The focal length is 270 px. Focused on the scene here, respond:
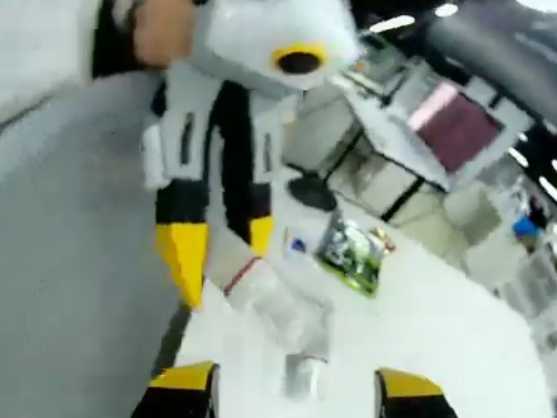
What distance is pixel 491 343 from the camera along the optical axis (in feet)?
1.442

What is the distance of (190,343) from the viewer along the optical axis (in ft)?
0.724

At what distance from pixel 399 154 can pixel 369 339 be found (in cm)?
42.8

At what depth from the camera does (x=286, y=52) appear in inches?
4.29

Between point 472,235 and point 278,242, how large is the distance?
3506 mm

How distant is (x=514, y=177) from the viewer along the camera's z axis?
10.128ft

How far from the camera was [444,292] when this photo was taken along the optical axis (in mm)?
488

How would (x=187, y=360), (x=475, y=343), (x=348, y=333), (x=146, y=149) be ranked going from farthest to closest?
(x=475, y=343) → (x=348, y=333) → (x=187, y=360) → (x=146, y=149)

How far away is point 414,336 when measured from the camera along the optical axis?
1.157 ft

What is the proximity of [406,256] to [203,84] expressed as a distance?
0.519 metres

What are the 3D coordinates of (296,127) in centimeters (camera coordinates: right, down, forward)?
(11.5, -56.4, 180.0)

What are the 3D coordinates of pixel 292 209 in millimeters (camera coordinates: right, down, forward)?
(23, 0, 443)

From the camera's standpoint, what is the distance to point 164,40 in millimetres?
124

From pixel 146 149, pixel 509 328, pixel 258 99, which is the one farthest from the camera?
pixel 509 328

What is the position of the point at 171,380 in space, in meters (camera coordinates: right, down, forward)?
(-0.041, 0.061, 0.079)

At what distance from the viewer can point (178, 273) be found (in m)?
0.130

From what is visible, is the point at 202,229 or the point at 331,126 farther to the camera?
the point at 331,126

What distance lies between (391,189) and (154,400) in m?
2.124

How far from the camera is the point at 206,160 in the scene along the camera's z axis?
0.480 ft

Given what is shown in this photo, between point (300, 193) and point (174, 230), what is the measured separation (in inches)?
14.05

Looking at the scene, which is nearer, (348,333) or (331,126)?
(348,333)

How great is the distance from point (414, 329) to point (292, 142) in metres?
1.649

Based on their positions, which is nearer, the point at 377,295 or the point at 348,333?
the point at 348,333
